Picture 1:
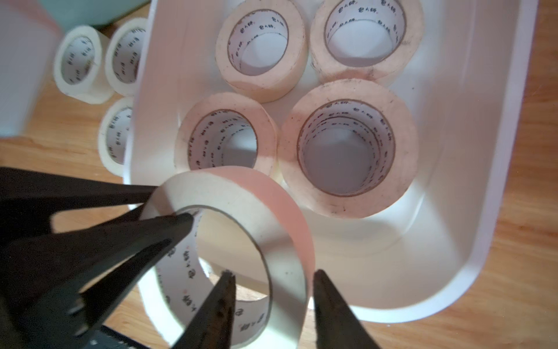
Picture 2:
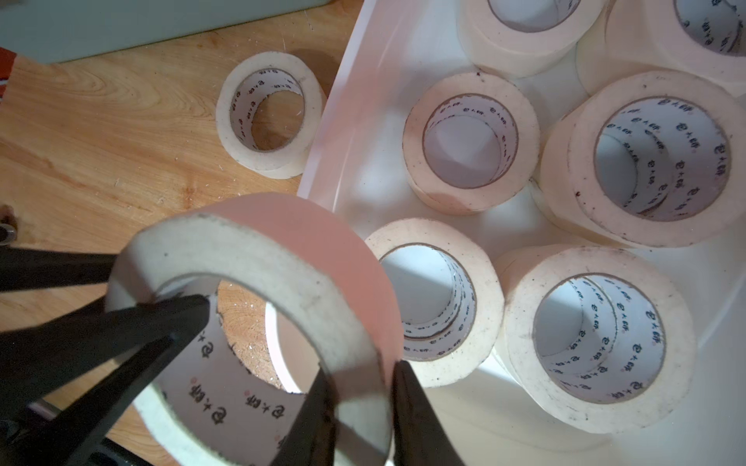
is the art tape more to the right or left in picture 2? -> right
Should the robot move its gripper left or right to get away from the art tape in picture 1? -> right
